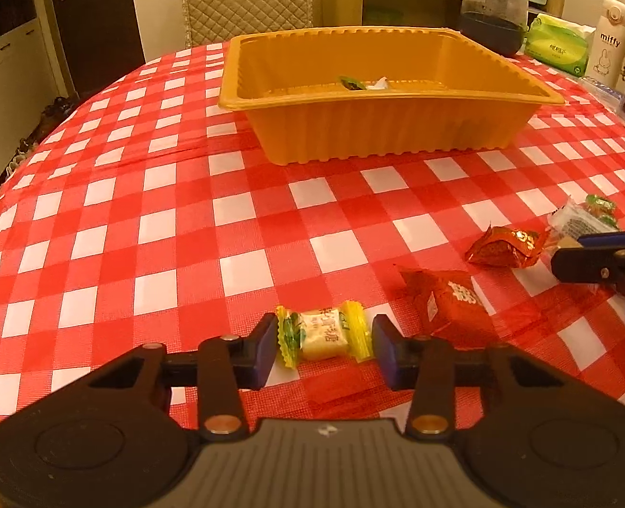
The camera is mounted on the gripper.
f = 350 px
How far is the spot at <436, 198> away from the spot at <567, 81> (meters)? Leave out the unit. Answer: 0.437
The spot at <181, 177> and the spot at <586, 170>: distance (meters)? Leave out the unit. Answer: 0.375
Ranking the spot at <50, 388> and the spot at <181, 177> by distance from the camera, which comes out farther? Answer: spot at <181, 177>
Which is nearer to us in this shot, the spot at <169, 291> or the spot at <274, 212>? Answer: spot at <169, 291>
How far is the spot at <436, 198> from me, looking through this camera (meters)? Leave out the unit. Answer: 0.239
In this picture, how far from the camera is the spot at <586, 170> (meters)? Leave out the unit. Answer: 0.266
